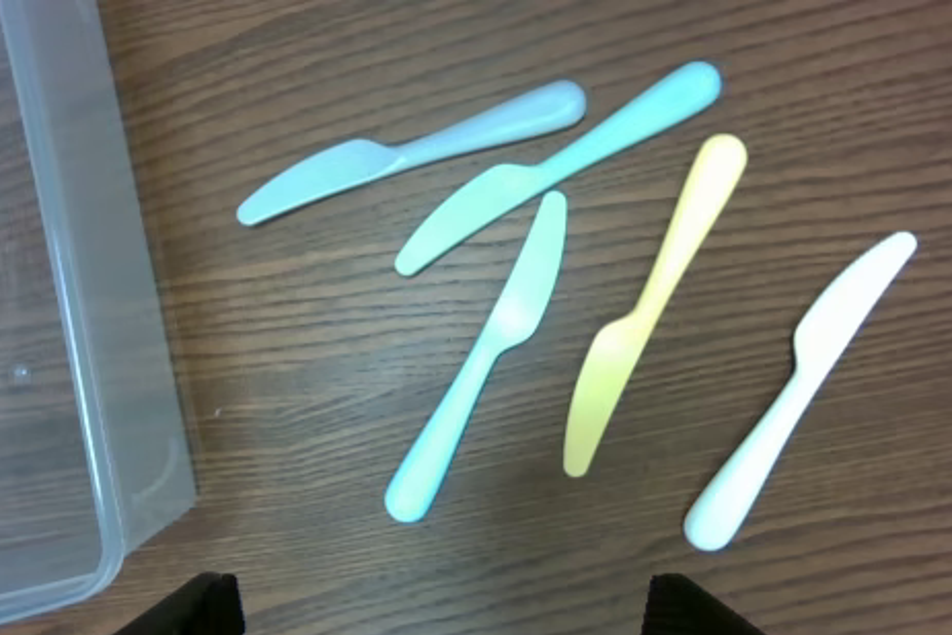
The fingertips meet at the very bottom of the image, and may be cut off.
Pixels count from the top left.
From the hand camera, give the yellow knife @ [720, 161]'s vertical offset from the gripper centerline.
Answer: Up by 3.0 centimetres.
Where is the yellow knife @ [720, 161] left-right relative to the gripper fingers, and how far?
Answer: Right by 13.3 centimetres.
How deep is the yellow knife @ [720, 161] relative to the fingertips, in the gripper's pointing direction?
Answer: About 24.8 centimetres.
